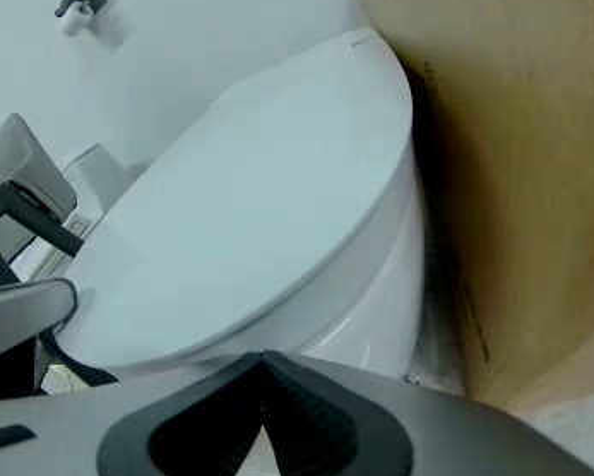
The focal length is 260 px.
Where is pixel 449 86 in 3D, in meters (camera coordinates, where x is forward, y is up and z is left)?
(0.195, 0.131, -0.139)

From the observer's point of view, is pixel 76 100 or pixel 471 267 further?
pixel 76 100

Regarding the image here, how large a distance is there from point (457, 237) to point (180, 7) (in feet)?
3.117

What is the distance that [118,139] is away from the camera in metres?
0.962

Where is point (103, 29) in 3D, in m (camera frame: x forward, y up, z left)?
(0.607, 0.759, 0.680)

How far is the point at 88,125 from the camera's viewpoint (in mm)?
911

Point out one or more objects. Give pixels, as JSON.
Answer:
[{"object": "bowl", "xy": [382, 290]}]

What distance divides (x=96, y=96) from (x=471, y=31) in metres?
1.268

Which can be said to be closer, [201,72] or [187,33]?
[187,33]

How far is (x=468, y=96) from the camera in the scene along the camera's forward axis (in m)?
0.167

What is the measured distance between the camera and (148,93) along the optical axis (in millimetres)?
801

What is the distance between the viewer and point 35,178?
0.275 metres

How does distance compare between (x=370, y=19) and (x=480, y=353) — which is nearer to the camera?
(x=480, y=353)

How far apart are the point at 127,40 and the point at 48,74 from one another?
1.692 feet

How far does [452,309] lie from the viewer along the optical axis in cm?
44.5

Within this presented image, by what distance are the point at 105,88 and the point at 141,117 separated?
0.204 meters

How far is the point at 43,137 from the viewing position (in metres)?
0.965

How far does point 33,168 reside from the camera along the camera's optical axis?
0.282m
